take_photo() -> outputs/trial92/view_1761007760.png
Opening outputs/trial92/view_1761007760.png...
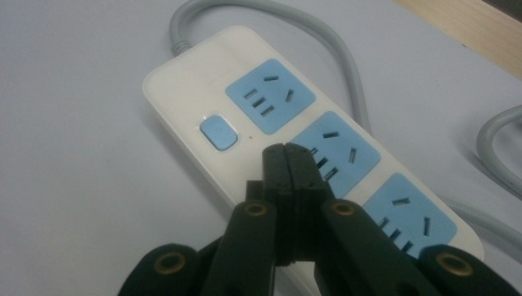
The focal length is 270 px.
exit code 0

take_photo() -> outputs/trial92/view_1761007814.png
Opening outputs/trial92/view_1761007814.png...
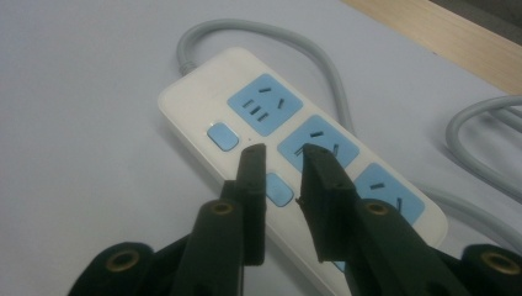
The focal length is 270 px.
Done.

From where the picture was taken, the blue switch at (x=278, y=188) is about 138 mm away.
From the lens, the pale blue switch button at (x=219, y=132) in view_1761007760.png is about 125 mm away.
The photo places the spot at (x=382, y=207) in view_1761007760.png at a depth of 114 mm.
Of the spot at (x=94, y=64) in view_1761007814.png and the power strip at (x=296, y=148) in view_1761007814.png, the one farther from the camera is the spot at (x=94, y=64) in view_1761007814.png.
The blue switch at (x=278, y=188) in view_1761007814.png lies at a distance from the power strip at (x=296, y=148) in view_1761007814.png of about 25 mm.
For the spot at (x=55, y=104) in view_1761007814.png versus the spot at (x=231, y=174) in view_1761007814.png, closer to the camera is the spot at (x=231, y=174) in view_1761007814.png.
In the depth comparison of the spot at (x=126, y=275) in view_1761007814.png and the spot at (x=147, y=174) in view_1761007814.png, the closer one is the spot at (x=126, y=275) in view_1761007814.png.
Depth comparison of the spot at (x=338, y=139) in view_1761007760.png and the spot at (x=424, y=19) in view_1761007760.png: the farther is the spot at (x=424, y=19) in view_1761007760.png.
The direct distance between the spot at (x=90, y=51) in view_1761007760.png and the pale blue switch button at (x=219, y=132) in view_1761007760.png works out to 121 mm.
